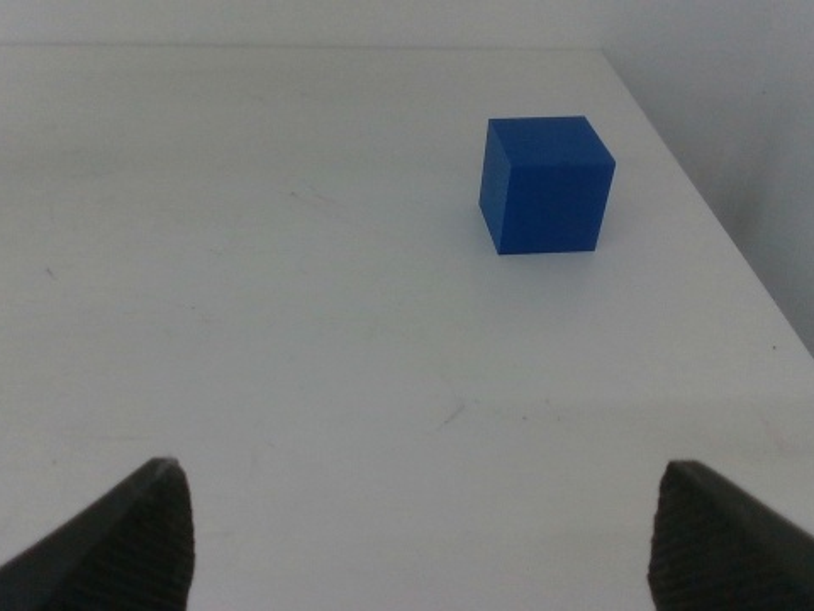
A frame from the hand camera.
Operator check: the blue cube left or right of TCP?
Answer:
right
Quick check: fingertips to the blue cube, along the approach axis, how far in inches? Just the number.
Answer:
10.1
